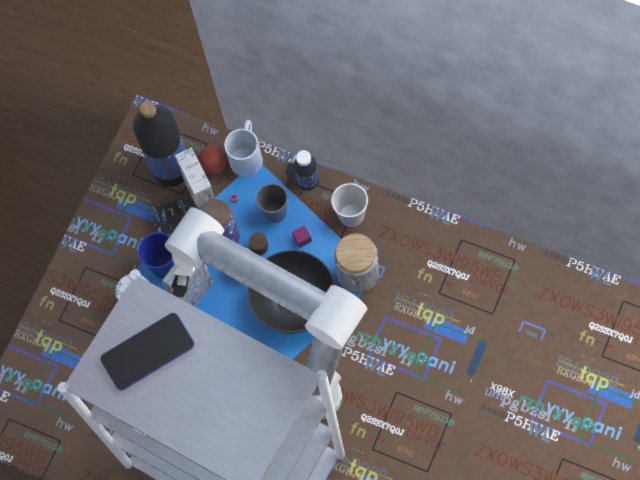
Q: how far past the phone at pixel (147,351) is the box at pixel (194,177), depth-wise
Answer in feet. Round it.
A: The box at pixel (194,177) sits 2 ft further back.
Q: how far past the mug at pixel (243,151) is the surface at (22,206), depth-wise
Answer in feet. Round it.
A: The surface at (22,206) sits 3 ft further back.
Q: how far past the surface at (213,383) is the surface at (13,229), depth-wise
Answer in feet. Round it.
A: The surface at (13,229) sits 5 ft further back.
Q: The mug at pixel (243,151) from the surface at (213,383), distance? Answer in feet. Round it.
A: That's roughly 3 ft.
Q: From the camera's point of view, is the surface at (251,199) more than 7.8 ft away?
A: Yes.
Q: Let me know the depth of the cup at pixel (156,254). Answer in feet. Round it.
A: About 11 ft.
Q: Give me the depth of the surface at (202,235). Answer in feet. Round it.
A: About 9 ft from the camera.
